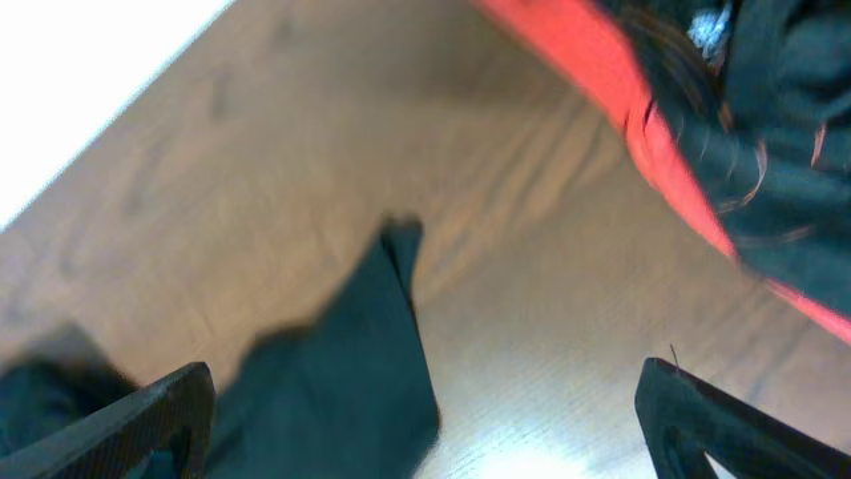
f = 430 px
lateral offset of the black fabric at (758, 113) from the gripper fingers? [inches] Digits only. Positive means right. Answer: 8.0
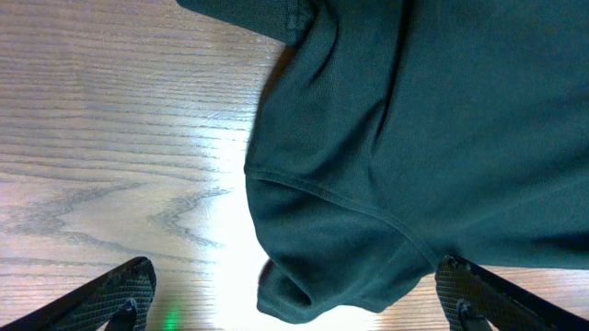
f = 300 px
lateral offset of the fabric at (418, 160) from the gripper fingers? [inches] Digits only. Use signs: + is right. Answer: 3.6
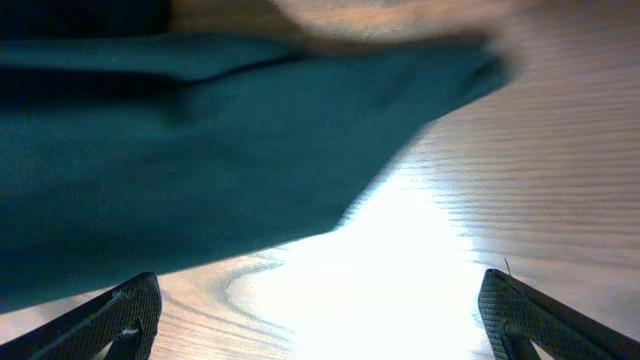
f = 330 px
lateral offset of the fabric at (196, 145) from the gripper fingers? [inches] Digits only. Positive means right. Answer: -3.9
